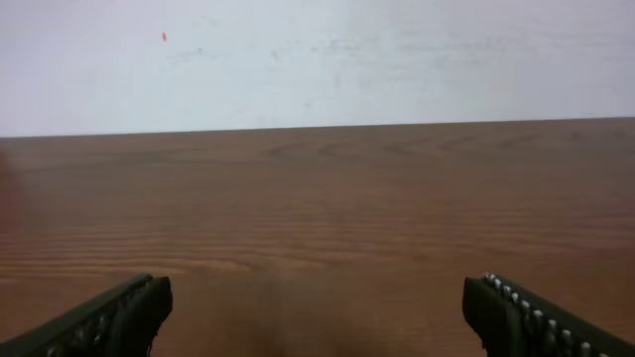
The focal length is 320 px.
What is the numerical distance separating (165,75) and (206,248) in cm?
35.1

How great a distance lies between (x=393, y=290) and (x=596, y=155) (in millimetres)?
456

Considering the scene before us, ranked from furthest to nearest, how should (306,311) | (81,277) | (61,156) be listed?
(61,156) > (81,277) > (306,311)

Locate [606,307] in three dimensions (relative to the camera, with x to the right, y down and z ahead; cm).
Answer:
(24.9, 11.2, 27.7)

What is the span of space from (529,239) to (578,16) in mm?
448

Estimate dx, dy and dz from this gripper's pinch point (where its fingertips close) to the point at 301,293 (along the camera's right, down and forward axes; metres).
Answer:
(-0.016, 0.070, 0.198)

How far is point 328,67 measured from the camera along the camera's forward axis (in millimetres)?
557

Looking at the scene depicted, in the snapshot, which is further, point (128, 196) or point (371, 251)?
point (128, 196)

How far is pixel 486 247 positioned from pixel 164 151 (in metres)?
0.492

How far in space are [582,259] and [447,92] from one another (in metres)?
0.363

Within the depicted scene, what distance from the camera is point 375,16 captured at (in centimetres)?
52.1

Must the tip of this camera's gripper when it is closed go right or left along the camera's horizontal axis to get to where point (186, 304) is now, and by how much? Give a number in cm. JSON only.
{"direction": "left", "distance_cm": 11.7}

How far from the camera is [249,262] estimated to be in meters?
0.325

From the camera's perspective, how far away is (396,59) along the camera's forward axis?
558 millimetres

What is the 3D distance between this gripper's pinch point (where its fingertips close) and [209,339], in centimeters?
20.5

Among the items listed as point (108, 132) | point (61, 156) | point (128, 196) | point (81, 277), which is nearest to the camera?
point (81, 277)

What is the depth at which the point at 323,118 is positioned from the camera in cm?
60.4

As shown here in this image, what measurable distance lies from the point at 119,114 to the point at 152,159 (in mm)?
140

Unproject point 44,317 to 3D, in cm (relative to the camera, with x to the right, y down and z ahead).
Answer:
(-23.5, 11.8, 27.2)

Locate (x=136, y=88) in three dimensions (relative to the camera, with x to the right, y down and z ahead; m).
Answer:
(-0.316, -0.156, 0.552)

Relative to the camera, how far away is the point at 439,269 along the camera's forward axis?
1.037 feet

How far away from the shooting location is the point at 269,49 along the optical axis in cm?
53.5

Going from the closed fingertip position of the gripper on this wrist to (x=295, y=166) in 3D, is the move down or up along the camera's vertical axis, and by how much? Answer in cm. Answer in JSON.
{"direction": "up", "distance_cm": 5.3}

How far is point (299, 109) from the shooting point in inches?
23.29

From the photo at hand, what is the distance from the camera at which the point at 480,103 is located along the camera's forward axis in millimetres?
610

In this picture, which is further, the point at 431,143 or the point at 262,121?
the point at 262,121
